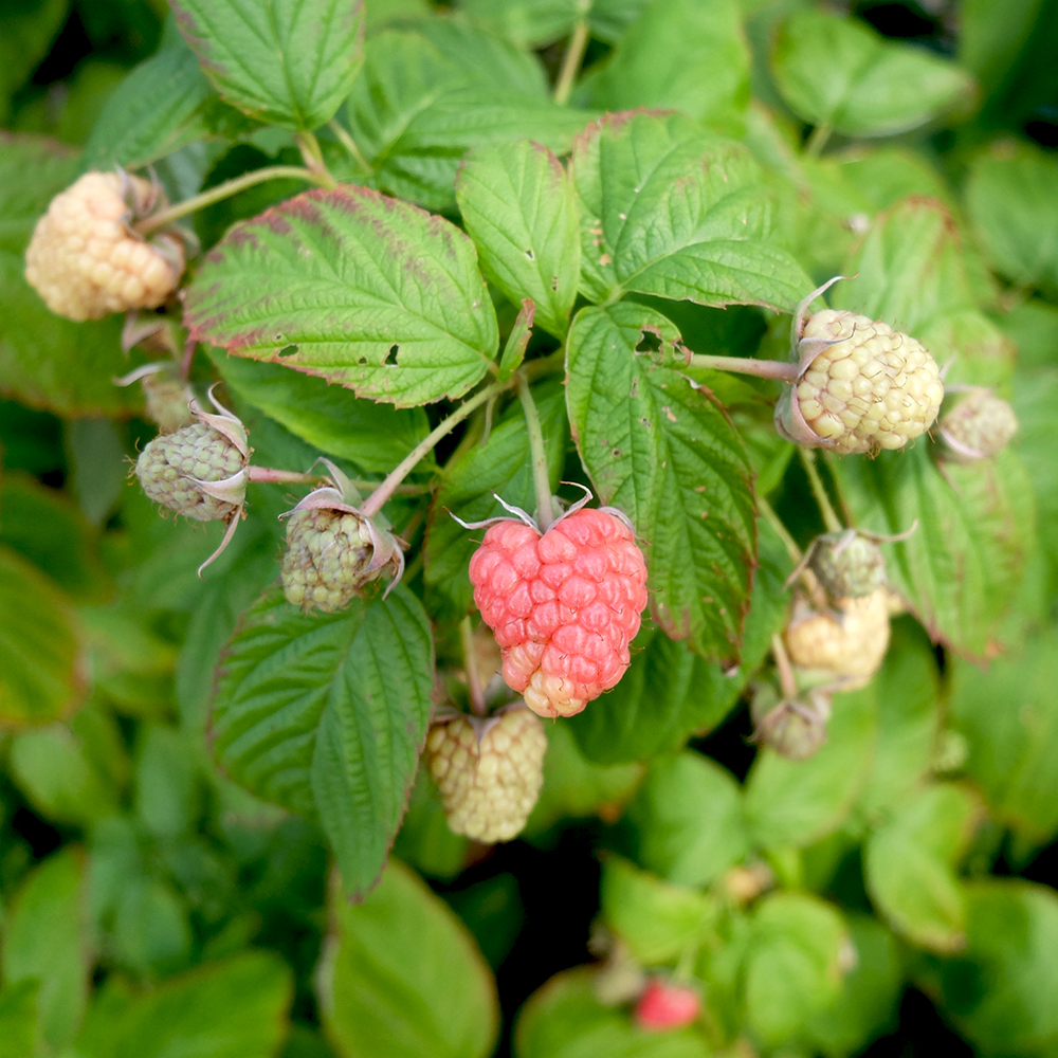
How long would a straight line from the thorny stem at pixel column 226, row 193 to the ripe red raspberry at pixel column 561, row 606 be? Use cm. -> Around 7.3 cm
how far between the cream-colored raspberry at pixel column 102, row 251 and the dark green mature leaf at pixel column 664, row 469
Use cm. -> Around 7.6 cm
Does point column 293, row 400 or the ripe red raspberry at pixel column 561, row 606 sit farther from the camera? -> Point column 293, row 400
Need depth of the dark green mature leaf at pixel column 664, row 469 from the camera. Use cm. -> Around 12.7 cm
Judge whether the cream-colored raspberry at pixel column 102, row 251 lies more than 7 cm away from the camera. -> Yes
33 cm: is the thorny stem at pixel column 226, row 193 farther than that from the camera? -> No
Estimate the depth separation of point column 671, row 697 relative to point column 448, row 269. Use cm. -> Around 2.2 cm
